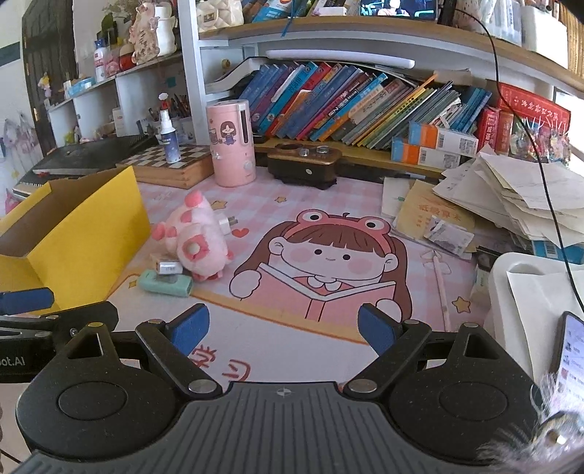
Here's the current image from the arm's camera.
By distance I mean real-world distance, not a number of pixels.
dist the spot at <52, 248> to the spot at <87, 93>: 44.0 inches
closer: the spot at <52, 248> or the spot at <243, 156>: The spot at <52, 248>
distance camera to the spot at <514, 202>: 10.0 inches
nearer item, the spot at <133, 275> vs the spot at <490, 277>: The spot at <490, 277>
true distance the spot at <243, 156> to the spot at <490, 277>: 17.0 inches
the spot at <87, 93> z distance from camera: 33.1 inches
